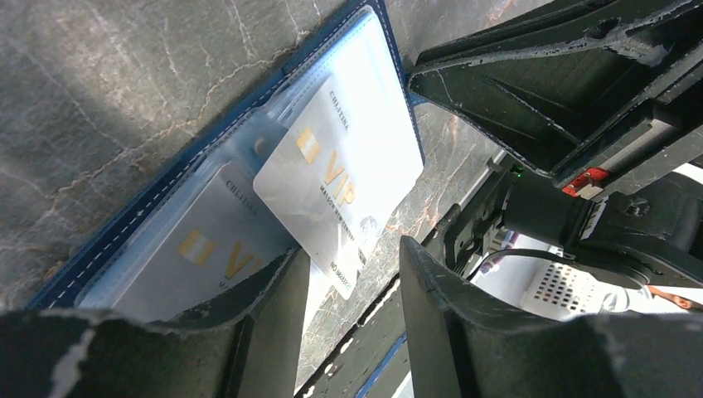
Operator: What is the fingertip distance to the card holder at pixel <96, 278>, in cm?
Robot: ~8.7 cm
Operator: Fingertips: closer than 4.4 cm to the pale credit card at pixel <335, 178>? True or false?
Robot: true
